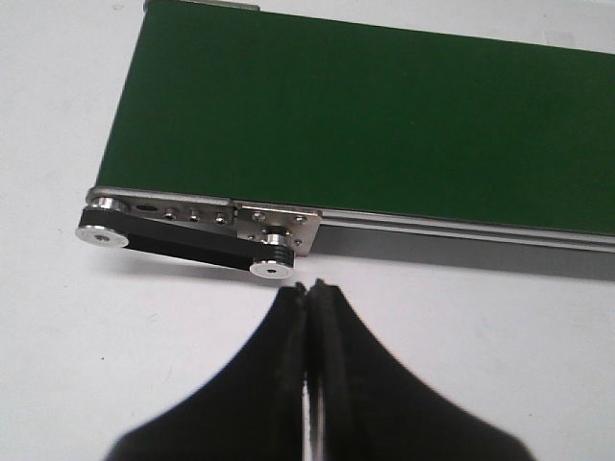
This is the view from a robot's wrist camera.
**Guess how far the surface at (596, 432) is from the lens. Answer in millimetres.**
301 millimetres or so.

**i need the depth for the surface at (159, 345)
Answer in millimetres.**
296 millimetres from the camera.

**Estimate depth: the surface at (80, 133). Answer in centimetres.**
It's about 35.6 centimetres away.

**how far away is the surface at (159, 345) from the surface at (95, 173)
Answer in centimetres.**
Roughly 13.5 centimetres in a straight line.

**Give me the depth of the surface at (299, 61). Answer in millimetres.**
It's roughly 317 millimetres from the lens.

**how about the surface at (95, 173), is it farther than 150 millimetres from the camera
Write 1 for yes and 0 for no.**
1

